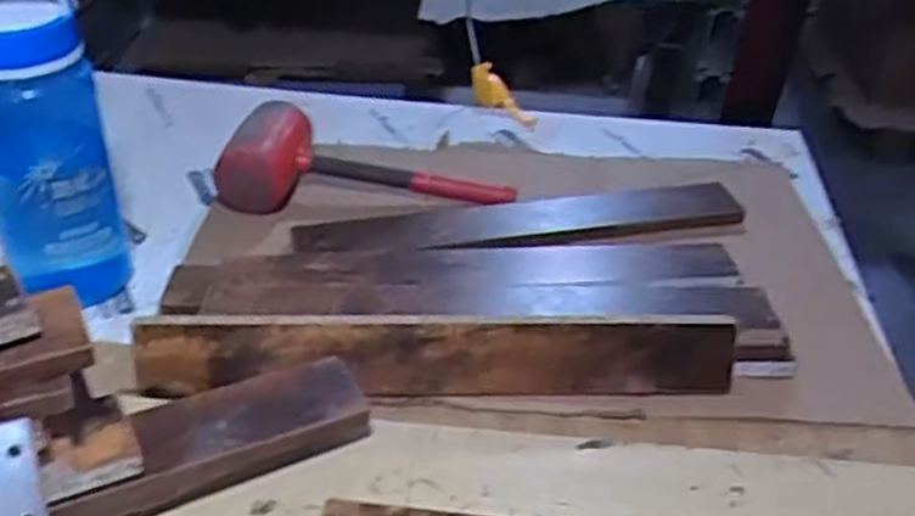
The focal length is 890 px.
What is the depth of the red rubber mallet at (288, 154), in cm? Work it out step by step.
Endpoints: (218, 202), (514, 188)
True size ≈ 32.2 cm
Apparent size = √((514 - 218)² + (202 - 188)²) = 296 px
Depth = focal length · true size / apparent size = 890 · 32.2 / 296 = 96.8 cm
